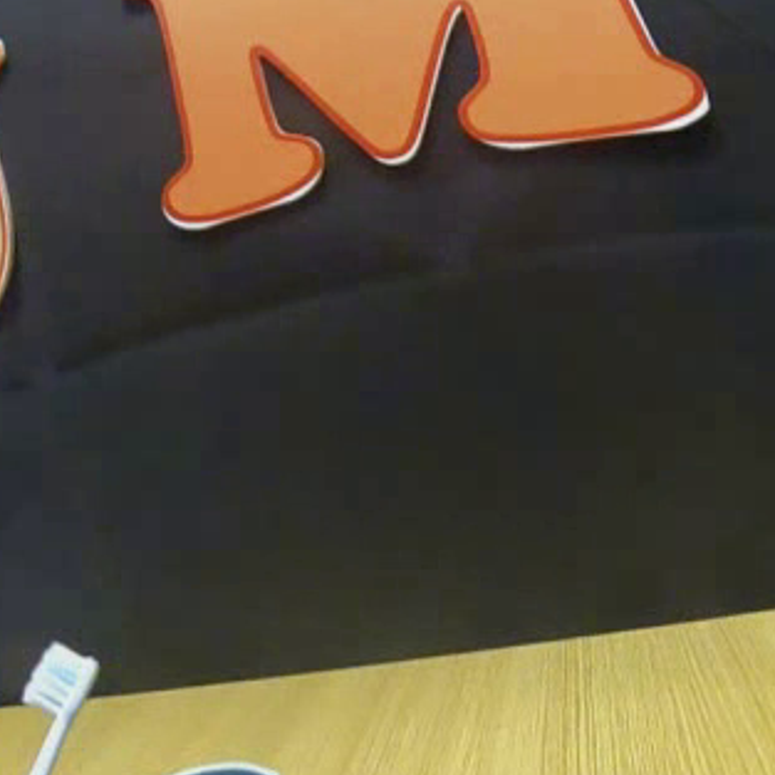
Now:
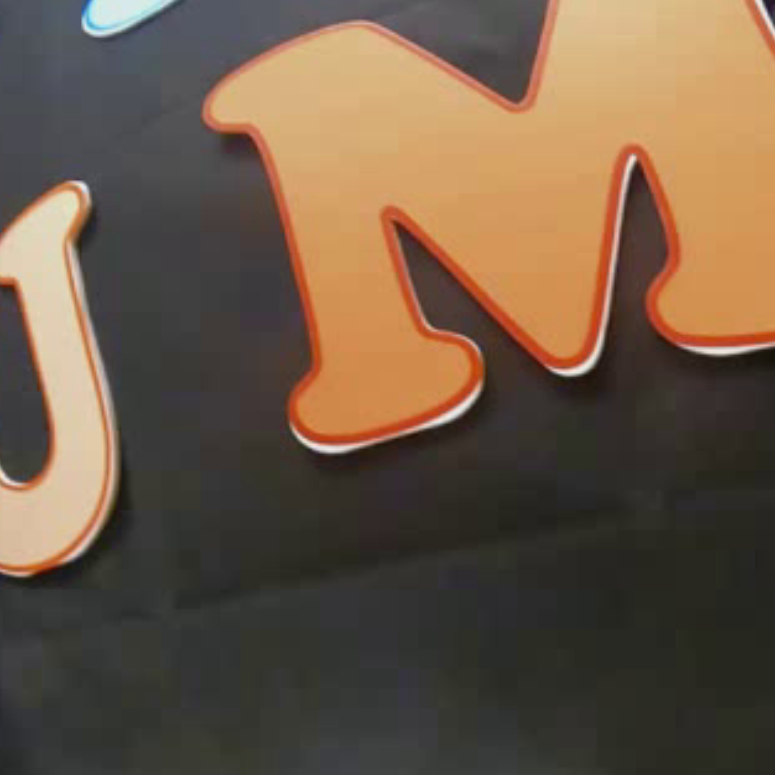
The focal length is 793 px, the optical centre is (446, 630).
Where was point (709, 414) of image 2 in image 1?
[510, 194]
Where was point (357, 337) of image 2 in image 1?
[222, 141]
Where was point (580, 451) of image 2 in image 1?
[402, 221]
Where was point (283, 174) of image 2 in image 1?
[173, 25]
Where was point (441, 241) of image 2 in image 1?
[297, 69]
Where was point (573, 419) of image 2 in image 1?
[397, 198]
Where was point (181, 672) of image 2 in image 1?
[61, 435]
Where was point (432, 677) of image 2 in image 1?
[273, 418]
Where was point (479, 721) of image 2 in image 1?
[313, 455]
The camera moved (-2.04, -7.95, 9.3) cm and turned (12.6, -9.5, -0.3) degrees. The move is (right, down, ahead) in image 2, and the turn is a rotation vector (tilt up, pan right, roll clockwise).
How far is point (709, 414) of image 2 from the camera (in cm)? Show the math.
Same point in image 1: (510, 194)
Lens distortion: too large to triangulate
Depth by eye: about 36.9 cm
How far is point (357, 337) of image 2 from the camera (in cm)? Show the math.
Same point in image 1: (222, 141)
Lens distortion: too large to triangulate
Depth by eye: about 42.2 cm
